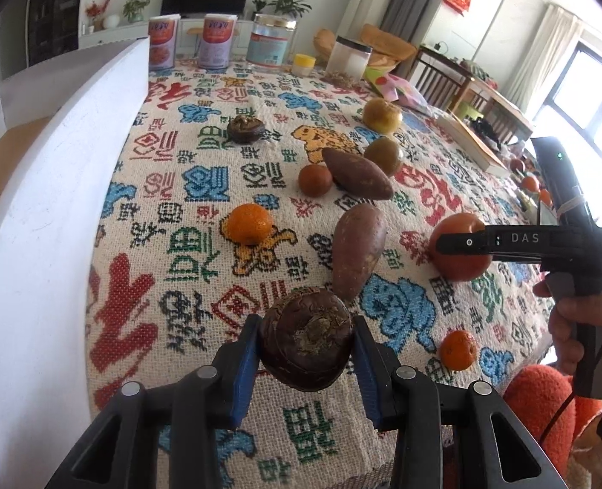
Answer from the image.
Operator: Judging from the image, how far is the patterned tablecloth at (188, 245) from the dark brown round fruit at (307, 338), in mm?
Robot: 125
Operator: I'm trying to figure out if the dark brown round fruit at (307, 338) or the patterned tablecloth at (188, 245) is closer to the camera. Which?
Robot: dark brown round fruit
Operator: Which is closer to the camera if you compare point (403, 117) and the smaller tangerine at (457, 349)?
Robot: smaller tangerine at (457, 349)
Operator: I need to know which of point (325, 135) and point (251, 458) is farther from the camera.
Robot: point (325, 135)
Operator: Which is nearest the camera out of point (210, 287) and point (473, 95)?
Robot: point (210, 287)
Operator: Find the distance between point (254, 365) and the camera. Report lengths in mm.
Robot: 96
Operator: please estimate depth for point (312, 388)
Report lengths in mm.
Robot: 102
